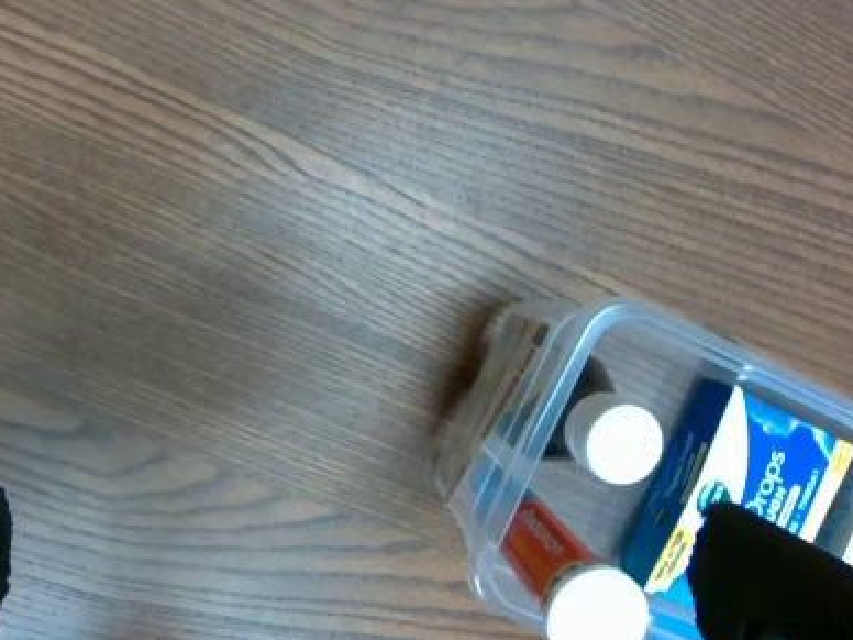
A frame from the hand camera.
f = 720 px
Distance, please: fingertips to the container at pixel 500,467. Use centimetres. Roughly is fine. -> roughly 21 cm
